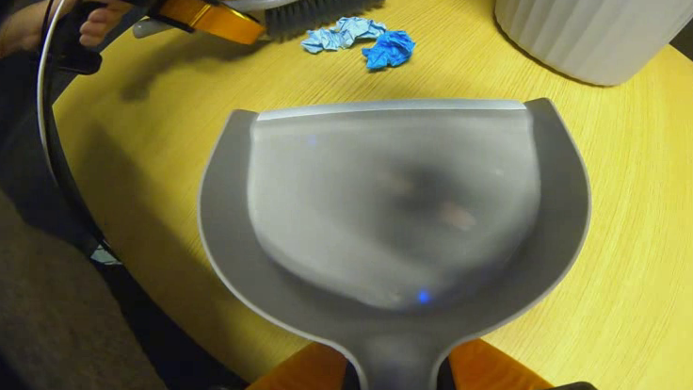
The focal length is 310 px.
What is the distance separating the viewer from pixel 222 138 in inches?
6.88

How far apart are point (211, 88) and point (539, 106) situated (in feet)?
0.948

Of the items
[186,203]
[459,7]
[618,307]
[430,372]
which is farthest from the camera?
[459,7]

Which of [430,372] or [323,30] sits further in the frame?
[323,30]

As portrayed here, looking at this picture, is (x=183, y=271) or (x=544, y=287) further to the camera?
(x=183, y=271)

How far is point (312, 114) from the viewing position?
7.49 inches

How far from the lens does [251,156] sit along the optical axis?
196mm

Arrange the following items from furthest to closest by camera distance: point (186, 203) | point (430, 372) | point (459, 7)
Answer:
point (459, 7)
point (186, 203)
point (430, 372)

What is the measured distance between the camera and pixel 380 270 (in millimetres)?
165

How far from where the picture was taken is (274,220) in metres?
0.183

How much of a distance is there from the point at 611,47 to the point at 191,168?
1.236 feet

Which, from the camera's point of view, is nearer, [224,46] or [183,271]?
[183,271]

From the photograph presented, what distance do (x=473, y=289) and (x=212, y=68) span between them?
1.094ft

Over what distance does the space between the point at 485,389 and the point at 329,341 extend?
0.065 meters

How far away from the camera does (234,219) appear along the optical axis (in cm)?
17.0

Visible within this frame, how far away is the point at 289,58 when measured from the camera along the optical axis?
0.866 ft

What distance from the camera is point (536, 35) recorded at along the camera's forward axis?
206 mm

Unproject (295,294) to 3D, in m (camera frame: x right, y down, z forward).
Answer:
(-0.029, 0.059, 0.151)

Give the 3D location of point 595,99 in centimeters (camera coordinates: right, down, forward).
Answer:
(23.2, -10.6, 20.1)

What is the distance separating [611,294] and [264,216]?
0.817 feet

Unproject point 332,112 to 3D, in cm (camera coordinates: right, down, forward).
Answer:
(-1.0, -6.0, 18.7)

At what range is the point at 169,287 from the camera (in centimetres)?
19.4

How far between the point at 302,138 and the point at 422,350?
155mm
